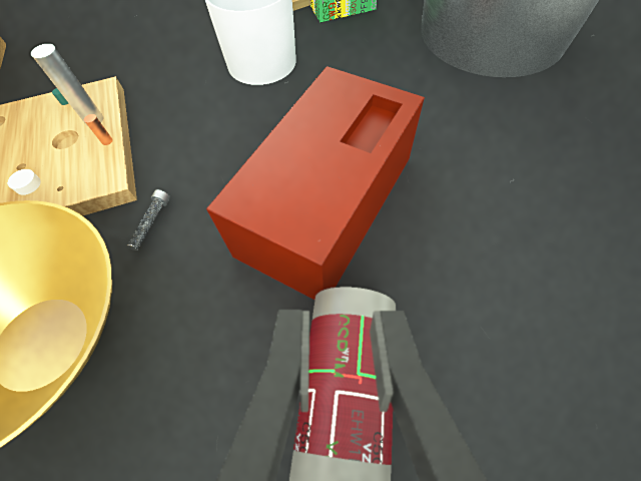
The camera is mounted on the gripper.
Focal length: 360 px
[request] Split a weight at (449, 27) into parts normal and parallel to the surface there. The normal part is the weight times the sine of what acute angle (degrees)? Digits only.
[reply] 3
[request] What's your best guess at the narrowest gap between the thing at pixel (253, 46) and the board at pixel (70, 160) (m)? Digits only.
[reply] 0.10
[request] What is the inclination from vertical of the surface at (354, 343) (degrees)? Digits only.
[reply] 88
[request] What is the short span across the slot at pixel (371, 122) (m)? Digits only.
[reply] 0.02
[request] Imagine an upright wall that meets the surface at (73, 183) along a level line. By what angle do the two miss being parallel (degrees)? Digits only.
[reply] 90
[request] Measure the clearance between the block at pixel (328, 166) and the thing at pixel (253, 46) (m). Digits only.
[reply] 0.08
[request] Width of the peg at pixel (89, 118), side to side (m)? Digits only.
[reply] 0.01
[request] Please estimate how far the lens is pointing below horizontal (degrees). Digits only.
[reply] 60
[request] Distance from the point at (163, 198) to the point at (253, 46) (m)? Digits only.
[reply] 0.16
